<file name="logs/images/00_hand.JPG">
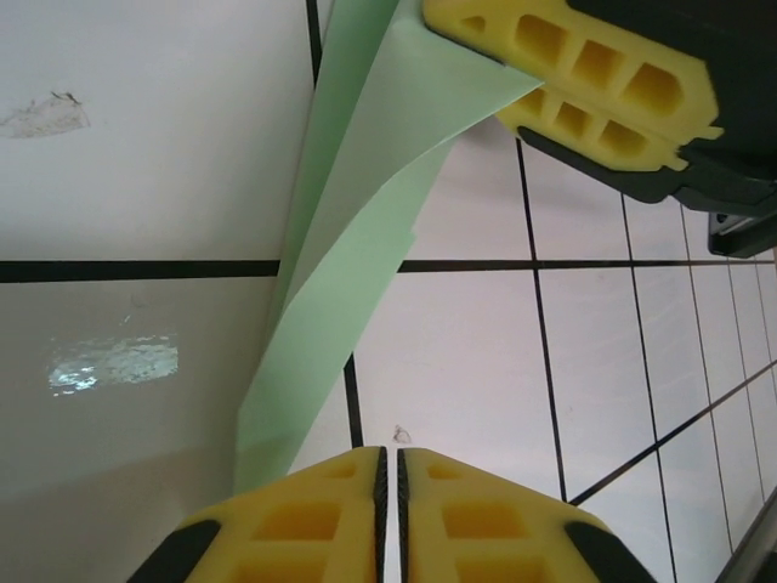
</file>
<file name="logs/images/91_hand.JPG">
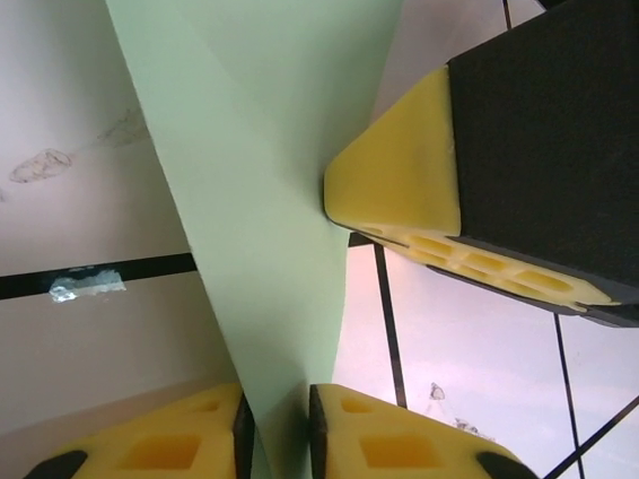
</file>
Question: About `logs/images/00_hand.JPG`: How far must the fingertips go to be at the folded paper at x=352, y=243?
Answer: 6.6 cm.

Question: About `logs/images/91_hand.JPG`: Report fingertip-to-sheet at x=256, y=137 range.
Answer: 5.9 cm.

